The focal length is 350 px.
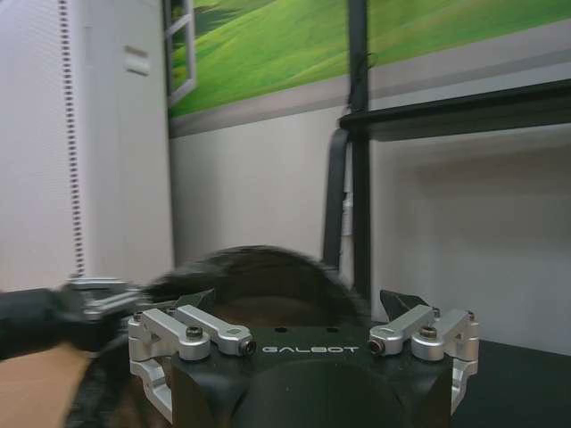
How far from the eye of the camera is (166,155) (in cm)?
109.9

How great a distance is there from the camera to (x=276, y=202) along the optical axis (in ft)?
3.84

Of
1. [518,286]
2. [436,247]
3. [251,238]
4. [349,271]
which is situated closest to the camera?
[518,286]

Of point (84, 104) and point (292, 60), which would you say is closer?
point (84, 104)

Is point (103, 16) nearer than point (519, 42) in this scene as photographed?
No

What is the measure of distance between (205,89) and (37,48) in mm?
535

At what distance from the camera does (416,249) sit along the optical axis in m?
0.91

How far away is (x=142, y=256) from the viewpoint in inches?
40.78

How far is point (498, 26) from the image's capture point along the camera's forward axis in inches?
30.21

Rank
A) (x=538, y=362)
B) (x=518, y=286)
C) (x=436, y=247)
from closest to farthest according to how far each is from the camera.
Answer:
(x=538, y=362), (x=518, y=286), (x=436, y=247)

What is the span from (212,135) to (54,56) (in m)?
0.55

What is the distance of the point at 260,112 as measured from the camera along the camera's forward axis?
46.48 inches

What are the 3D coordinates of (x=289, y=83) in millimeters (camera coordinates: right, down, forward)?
(24, -421, 1102)

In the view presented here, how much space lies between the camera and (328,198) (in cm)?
73.7

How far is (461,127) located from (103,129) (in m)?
0.87

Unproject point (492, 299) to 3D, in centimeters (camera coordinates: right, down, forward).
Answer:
(49.2, 19.4, 81.3)

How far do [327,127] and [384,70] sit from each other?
21.5cm

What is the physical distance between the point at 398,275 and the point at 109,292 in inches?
31.19

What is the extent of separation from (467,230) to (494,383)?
1.138 feet

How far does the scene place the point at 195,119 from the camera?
1.38 meters

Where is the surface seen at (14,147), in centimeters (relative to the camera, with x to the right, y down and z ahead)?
(-85.7, -22.2, 111.0)

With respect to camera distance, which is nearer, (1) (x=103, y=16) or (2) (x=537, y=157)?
(2) (x=537, y=157)

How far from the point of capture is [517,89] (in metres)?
0.52
